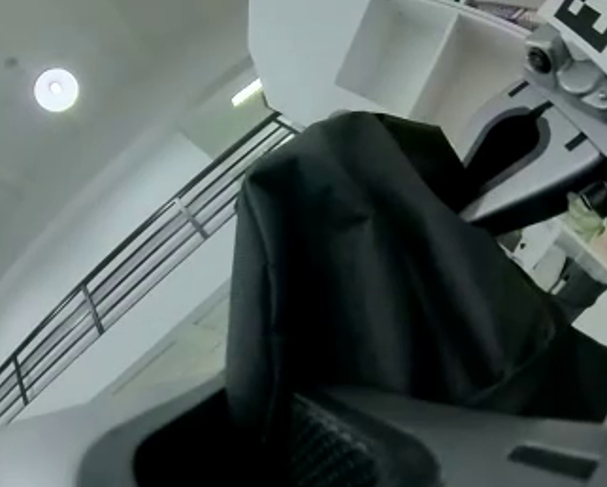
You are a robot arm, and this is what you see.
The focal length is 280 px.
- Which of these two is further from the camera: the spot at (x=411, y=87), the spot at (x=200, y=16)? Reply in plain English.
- The spot at (x=200, y=16) is farther.
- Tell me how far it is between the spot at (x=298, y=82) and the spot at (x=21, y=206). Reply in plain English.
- Best guess: 4.52 metres.
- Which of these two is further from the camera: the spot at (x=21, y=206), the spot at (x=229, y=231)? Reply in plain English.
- The spot at (x=21, y=206).
